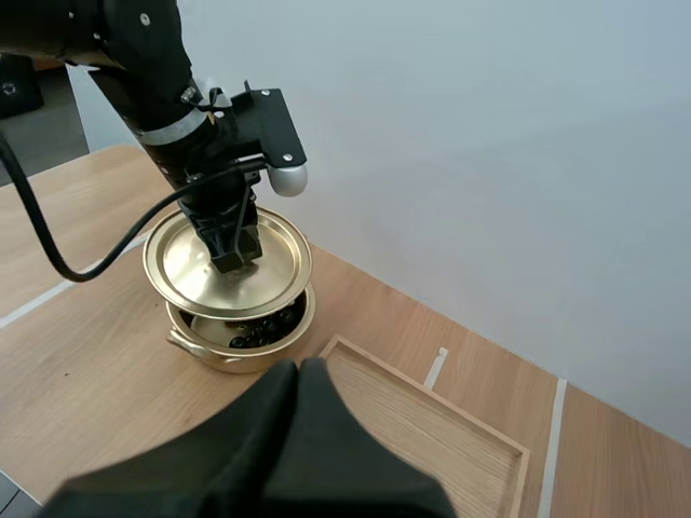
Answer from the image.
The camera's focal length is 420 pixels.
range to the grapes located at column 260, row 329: 0.45 meters
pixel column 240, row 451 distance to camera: 0.06 meters
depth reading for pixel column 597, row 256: 0.47 meters
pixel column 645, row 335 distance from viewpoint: 0.49 meters
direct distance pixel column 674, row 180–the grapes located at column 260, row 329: 0.44 meters
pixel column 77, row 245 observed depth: 0.57 meters
